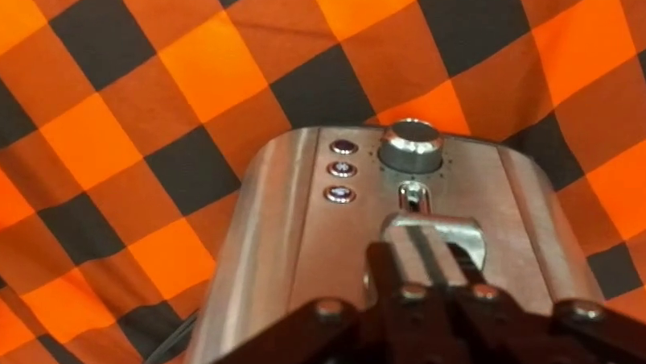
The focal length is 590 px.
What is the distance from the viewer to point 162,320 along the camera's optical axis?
14.04 inches

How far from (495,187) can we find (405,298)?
0.128m

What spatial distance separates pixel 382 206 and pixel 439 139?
4.4cm

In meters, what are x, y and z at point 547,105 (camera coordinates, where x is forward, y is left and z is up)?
(0.286, -0.106, 0.036)

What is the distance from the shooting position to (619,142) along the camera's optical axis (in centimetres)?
29.0

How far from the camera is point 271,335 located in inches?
4.37

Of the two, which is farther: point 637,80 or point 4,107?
point 4,107

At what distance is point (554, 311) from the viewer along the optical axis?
125 mm

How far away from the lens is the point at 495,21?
0.892ft

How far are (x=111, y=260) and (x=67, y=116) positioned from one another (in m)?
0.088

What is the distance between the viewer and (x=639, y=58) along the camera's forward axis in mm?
273

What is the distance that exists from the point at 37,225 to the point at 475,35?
0.835 feet

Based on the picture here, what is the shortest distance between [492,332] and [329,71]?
0.639 feet

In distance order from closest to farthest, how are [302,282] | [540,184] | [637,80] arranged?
[302,282], [540,184], [637,80]

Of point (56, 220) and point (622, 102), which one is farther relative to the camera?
point (56, 220)

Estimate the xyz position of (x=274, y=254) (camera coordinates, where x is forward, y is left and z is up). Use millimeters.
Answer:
(208, 17, -26)

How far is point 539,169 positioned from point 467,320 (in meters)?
0.167

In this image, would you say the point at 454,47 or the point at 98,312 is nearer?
the point at 454,47

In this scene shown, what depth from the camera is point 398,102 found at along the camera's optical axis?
0.292 metres

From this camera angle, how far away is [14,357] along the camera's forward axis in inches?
15.19

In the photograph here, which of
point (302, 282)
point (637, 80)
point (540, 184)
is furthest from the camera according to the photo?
point (637, 80)

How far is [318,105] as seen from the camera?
0.296 m

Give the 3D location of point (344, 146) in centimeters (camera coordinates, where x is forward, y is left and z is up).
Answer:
(26.3, -0.9, 1.5)
